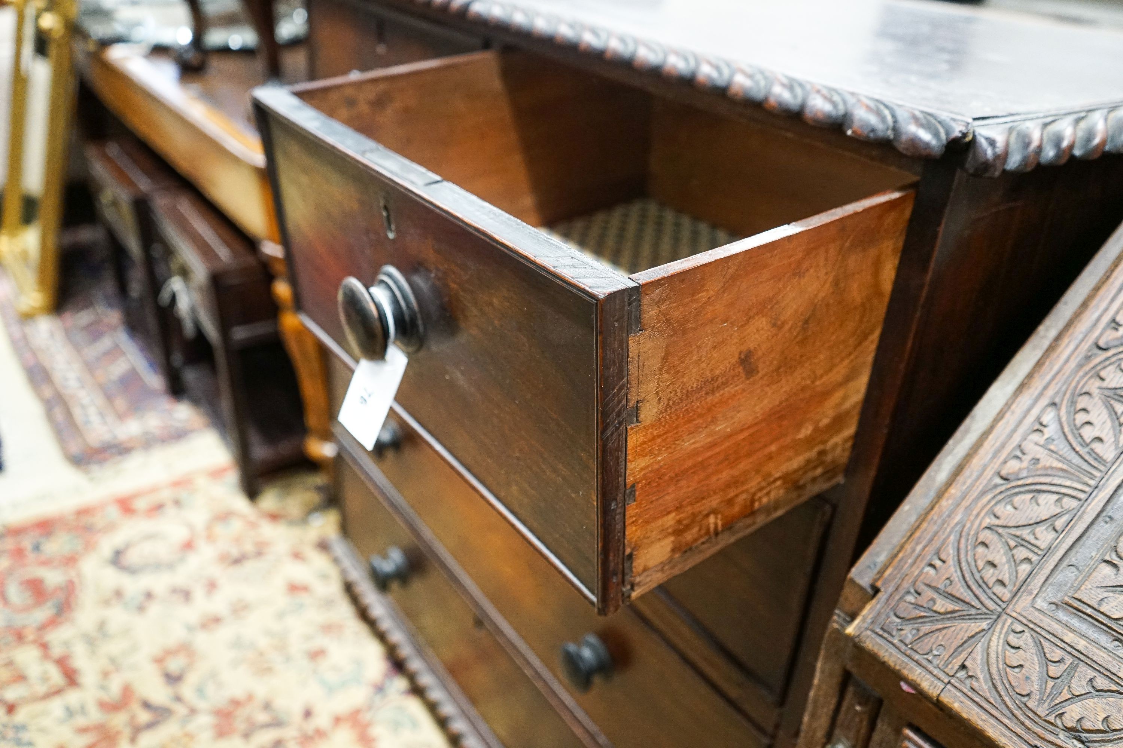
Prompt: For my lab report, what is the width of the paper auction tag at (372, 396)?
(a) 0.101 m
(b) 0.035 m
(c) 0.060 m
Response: b

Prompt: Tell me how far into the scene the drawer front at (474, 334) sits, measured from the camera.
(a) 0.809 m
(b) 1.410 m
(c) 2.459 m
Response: a

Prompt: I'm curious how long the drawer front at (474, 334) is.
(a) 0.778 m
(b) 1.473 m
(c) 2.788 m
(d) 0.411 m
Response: d

